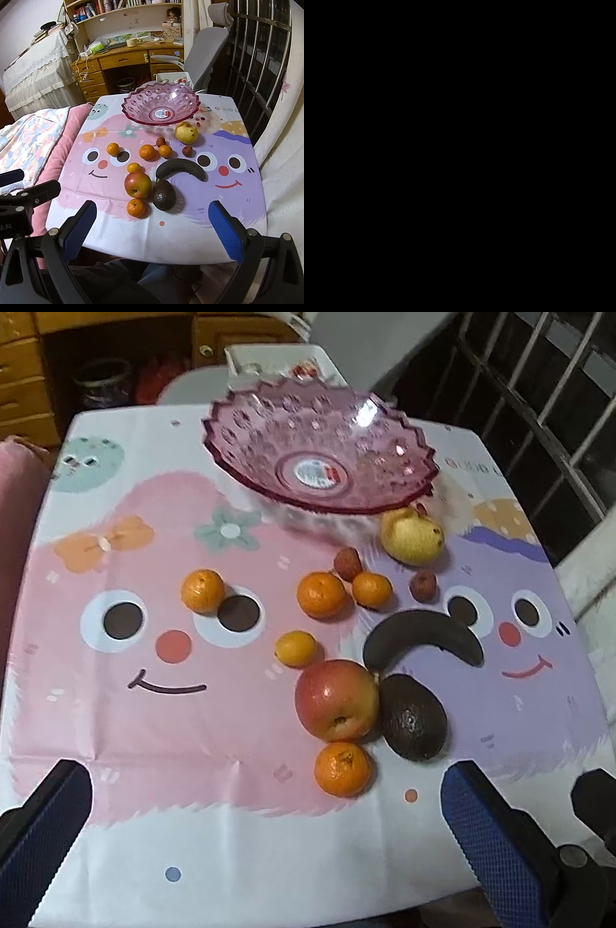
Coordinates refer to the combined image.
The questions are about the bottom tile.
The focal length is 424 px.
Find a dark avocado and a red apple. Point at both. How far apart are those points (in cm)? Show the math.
Dark avocado: pixel (414, 717), depth ≈ 32.3 cm
Red apple: pixel (337, 698), depth ≈ 31.5 cm
Gap across the image ≈ 6.8 cm
Depth gap = 32.3 - 31.5 = 0.8 cm
Total distance = √(gap across the image² + depth gap²) = √(6.8² + 0.8²) = 6.8 cm
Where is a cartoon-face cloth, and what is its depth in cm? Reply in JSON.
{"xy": [155, 688], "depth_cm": 36.2}
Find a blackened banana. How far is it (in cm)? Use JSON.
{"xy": [424, 639], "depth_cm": 39.1}
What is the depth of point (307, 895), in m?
0.30
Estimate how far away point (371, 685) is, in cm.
32.5
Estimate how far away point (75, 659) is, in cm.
36.6
